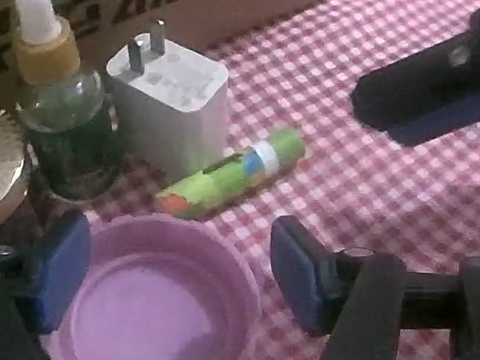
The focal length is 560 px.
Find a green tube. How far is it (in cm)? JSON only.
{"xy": [231, 175], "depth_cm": 21.5}
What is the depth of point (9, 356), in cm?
6.9
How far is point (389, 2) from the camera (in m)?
0.305
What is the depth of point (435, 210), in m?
0.214
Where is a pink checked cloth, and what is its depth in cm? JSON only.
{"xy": [440, 22], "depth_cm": 29.4}
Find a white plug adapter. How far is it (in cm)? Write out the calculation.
Location: (172, 96)
Opposite edges: (150, 32), (199, 169)
Span in the image = √((199 − 150)² + (169 − 32)²) = 145 px
True span ≈ 5.6 cm
Distance = focal length × true span / span in the image = 560 × 5.6 / 145 = 21.6 cm
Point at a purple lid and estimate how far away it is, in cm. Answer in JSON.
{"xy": [157, 305], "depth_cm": 19.1}
